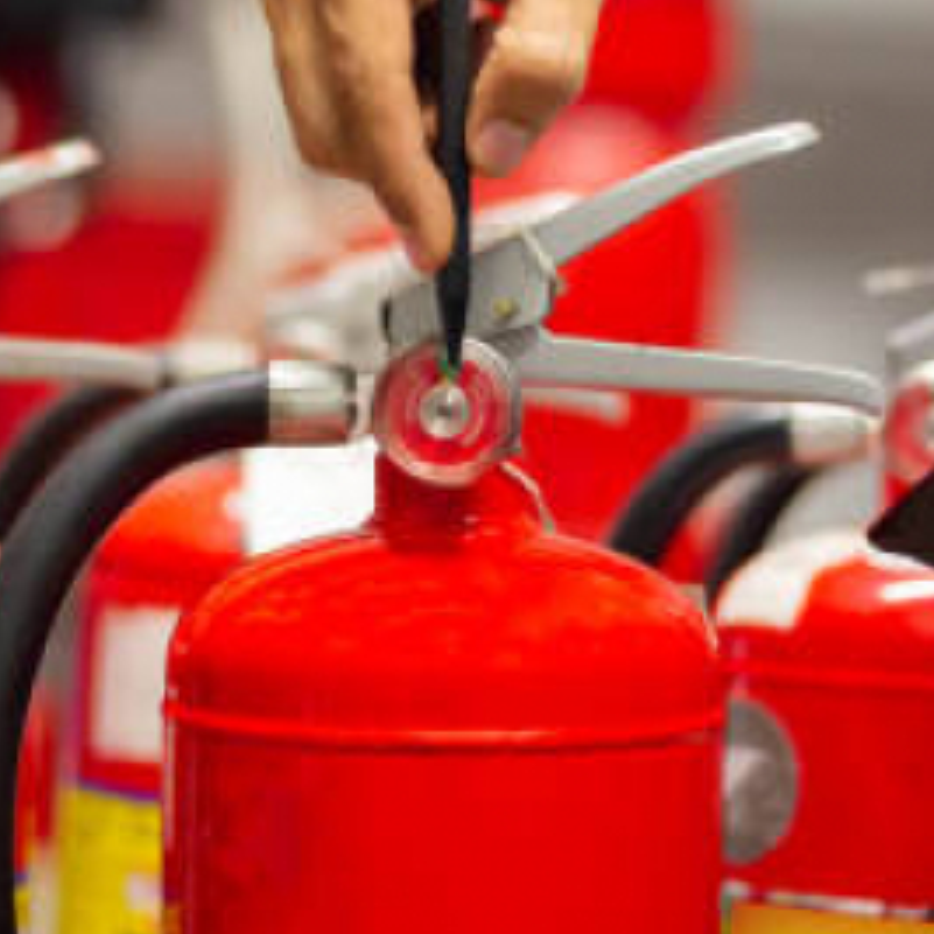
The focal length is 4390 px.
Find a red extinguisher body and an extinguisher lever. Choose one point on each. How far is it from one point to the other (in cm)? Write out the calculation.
Red extinguisher body: pixel (124, 844), depth: about 162.0 cm
Extinguisher lever: pixel (571, 236), depth: about 139.5 cm
Gap in the image plane: about 27.2 cm
Depth gap = 162.0 - 139.5 = 22.5 cm
Distance = sqrt(gap in the image plane^2 + depth gap^2) = sqrt(27.2^2 + 22.5^2) = 35.3 cm
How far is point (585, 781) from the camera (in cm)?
133.0
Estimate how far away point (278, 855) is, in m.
1.33
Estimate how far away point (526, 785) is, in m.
1.32
